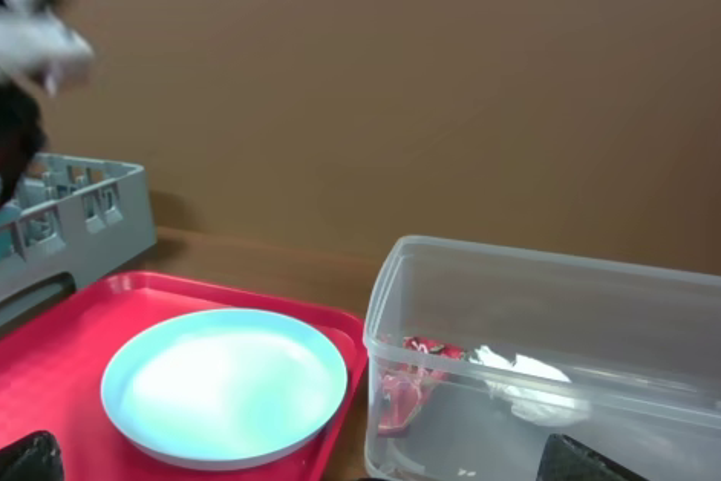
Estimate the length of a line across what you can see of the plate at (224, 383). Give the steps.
Physical span: about 18.1 cm
Edge pixels: (101, 389), (345, 389)
Span in the image = 345 - 101 = 244 px
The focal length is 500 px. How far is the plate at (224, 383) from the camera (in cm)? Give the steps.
Depth = focal length * physical span / span in the image = 500 * 18.1 / 244 = 37.1 cm
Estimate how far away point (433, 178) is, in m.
0.573
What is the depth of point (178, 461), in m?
0.314
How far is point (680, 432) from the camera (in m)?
0.238
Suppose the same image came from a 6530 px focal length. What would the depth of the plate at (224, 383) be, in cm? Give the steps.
Depth = focal length * physical span / span in the image = 6530 * 18.1 / 244 = 484.4 cm
